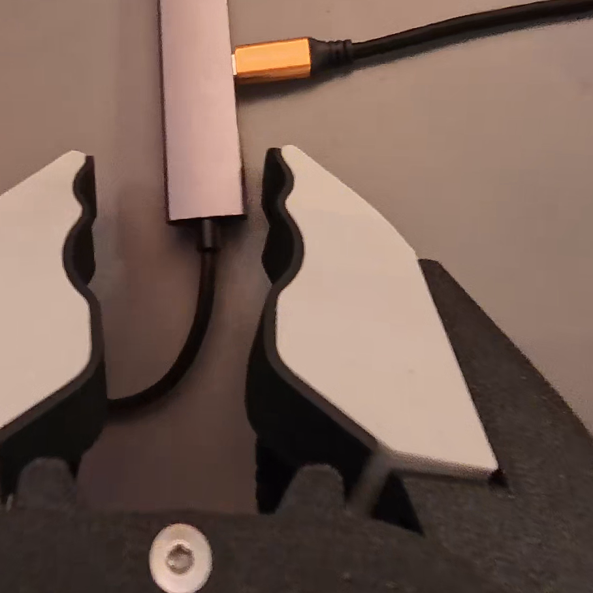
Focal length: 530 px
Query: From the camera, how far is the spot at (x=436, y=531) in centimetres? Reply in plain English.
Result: The spot at (x=436, y=531) appears at a camera distance of 6.6cm.
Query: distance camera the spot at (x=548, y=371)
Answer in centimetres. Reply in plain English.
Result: From the lens, the spot at (x=548, y=371) is about 14.2cm away.
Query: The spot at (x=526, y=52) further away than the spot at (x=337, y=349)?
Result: yes
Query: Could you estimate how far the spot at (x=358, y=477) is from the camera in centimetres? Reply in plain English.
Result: Measured from the camera, the spot at (x=358, y=477) is 7.3cm away.
